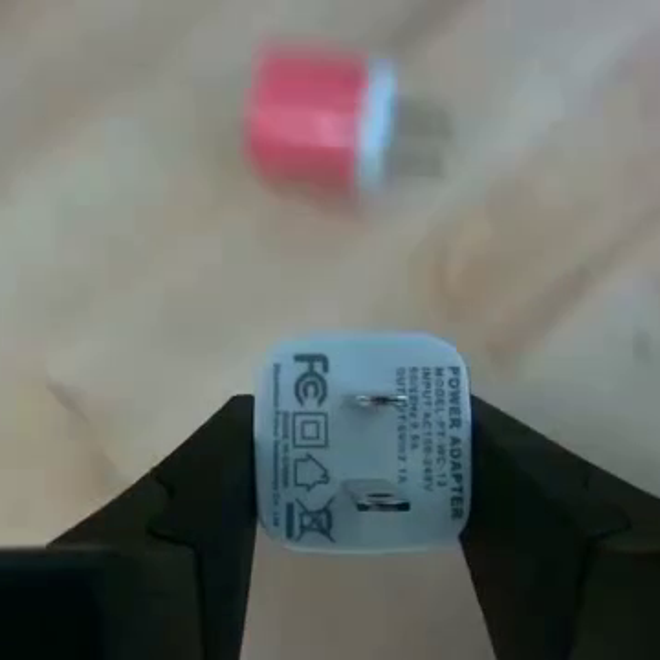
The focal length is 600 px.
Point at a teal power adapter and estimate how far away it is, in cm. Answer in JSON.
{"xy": [363, 440], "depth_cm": 8.8}
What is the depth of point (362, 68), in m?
0.147
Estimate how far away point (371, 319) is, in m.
0.163
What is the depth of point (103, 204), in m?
0.172
